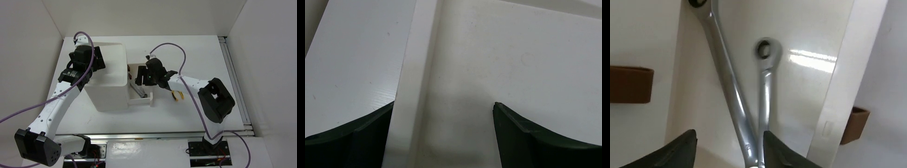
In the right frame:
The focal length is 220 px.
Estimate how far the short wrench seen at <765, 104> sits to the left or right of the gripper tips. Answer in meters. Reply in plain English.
Seen from the wrist camera, the short wrench seen at <765, 104> is offset from the fingertips by 0.033 meters right.
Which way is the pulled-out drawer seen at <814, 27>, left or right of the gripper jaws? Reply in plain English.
To center on the pulled-out drawer seen at <814, 27>, the arm must translate right.
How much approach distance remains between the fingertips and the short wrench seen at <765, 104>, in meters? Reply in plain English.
Moving straight along its axis, the tool tip reaches the level of the short wrench seen at <765, 104> after 0.056 meters.
